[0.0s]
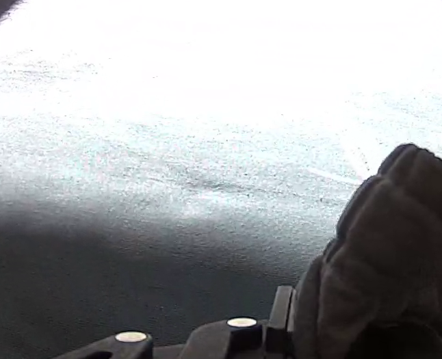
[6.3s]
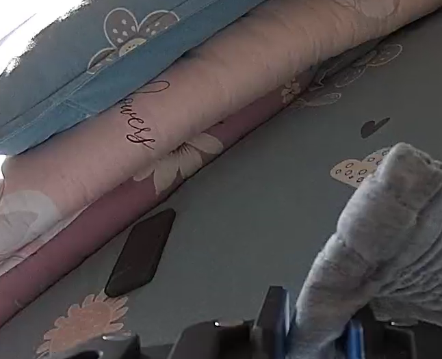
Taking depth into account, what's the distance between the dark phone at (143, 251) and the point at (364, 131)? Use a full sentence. The actual distance between the dark phone at (143, 251) and the point at (364, 131) is close to 31.7 centimetres.
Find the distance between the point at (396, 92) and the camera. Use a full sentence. The scene depth at the point at (396, 92) is 62.8 centimetres.
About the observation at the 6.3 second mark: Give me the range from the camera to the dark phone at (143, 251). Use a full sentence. The estimated depth of the dark phone at (143, 251) from the camera is 65.1 centimetres.
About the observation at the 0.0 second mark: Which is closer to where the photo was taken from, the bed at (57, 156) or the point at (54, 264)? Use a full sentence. Measured from the camera, the closer of the bed at (57, 156) and the point at (54, 264) is the point at (54, 264).
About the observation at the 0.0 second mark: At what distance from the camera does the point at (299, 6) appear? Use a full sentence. Relative to the camera, the point at (299, 6) sits at a depth of 58.7 centimetres.
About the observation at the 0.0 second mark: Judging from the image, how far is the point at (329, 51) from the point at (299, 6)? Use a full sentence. The segment joining the point at (329, 51) and the point at (299, 6) has a length of 12.2 centimetres.
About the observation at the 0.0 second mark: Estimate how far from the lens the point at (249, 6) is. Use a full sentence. From where the picture was taken, the point at (249, 6) is about 58.2 centimetres away.
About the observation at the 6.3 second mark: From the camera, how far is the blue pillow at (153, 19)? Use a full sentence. In camera coordinates, the blue pillow at (153, 19) has a depth of 67.8 centimetres.
